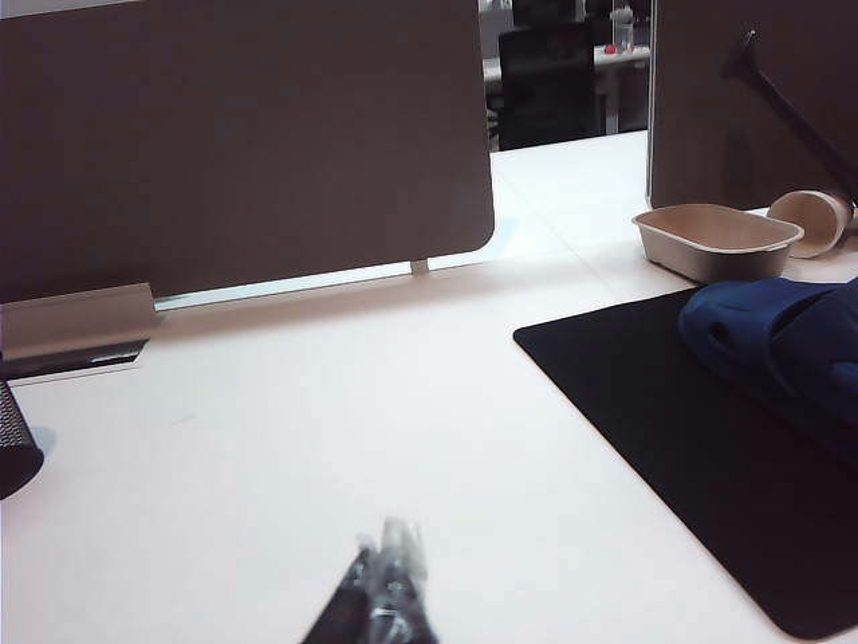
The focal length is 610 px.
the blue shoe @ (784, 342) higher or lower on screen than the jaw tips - Higher
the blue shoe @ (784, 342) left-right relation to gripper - Right
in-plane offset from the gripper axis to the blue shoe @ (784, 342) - Right by 9.3 inches, then down by 5.7 inches
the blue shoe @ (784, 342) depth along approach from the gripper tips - 11.2 inches
